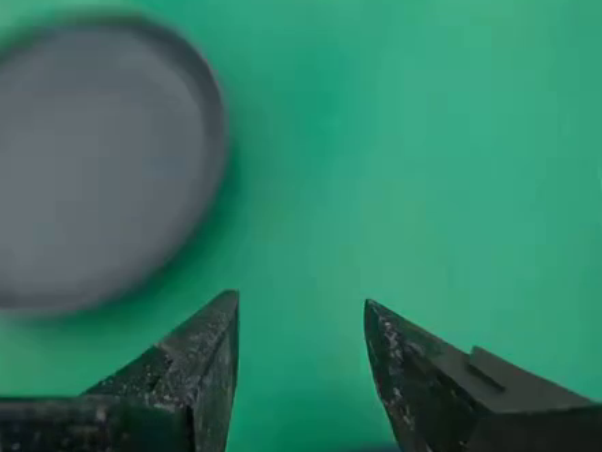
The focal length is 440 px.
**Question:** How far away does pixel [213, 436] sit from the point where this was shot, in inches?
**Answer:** Its depth is about 3.0 inches.

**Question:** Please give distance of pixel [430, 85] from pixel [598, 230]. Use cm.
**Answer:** About 11.1 centimetres apart.

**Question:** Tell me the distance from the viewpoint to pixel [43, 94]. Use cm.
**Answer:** Maybe 26.7 centimetres.

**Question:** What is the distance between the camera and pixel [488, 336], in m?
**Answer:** Depth: 0.206 metres.

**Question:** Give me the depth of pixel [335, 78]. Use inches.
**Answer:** The camera is 10.4 inches from pixel [335, 78].

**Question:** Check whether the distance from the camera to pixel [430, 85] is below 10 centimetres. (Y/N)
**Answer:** N

